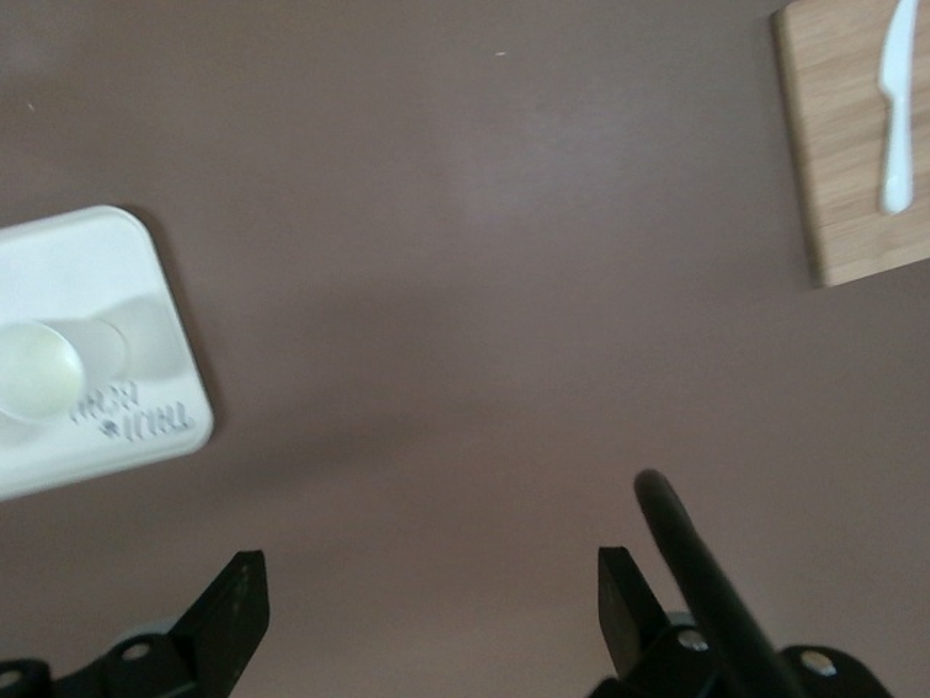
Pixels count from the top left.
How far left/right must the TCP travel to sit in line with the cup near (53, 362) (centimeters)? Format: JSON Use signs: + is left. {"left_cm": 30.7}
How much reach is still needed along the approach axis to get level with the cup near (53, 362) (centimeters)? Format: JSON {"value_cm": 27.3}
